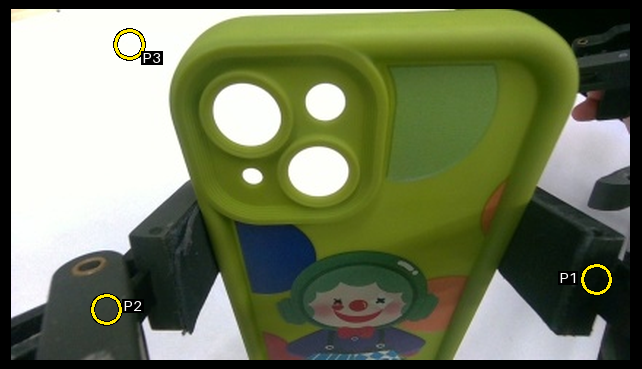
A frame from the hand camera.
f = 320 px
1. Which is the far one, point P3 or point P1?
Point P3
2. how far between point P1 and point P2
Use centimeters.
9.7 centimetres
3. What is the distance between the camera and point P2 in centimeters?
5.3 centimetres
